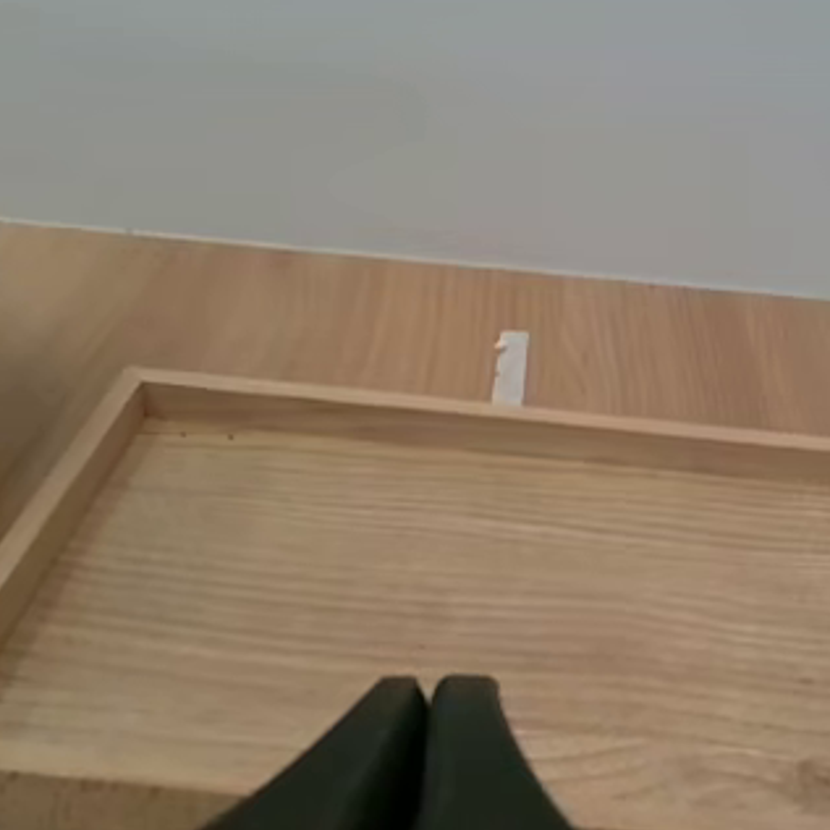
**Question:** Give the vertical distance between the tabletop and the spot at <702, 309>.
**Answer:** 0.0 centimeters.

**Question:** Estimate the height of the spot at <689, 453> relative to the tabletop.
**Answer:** 1.7 centimeters.

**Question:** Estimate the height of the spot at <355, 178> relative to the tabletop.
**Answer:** 3.8 centimeters.

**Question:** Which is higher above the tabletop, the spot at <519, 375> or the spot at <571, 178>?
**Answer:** The spot at <571, 178>.

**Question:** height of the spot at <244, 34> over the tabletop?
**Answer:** 9.7 centimeters.

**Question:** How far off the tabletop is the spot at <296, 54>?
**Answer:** 9.1 centimeters.

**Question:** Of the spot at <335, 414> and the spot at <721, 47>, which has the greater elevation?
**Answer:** The spot at <721, 47>.

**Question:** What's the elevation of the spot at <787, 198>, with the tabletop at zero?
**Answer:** 4.8 centimeters.

